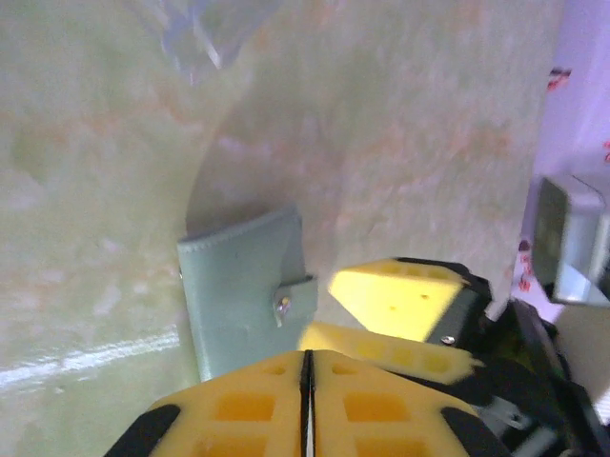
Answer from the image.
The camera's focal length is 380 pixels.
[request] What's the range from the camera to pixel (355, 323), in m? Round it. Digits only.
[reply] 0.30
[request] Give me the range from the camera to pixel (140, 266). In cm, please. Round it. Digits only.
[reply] 17
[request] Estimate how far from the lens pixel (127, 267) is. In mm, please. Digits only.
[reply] 164
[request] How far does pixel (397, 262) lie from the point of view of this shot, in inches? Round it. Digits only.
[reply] 8
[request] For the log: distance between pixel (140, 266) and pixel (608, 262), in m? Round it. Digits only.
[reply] 0.18
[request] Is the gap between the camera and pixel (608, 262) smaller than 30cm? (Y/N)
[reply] Y.
